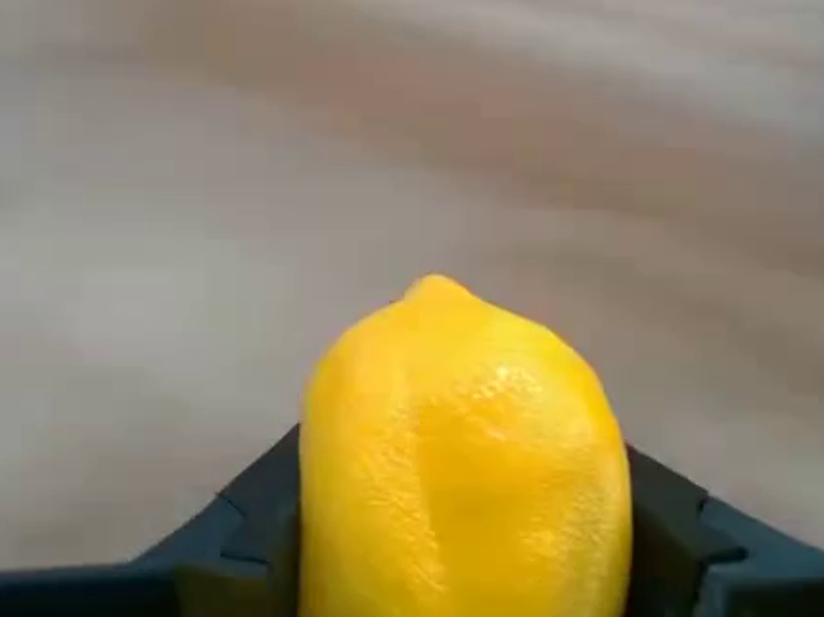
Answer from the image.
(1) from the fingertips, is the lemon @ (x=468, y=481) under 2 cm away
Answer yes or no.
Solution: No.
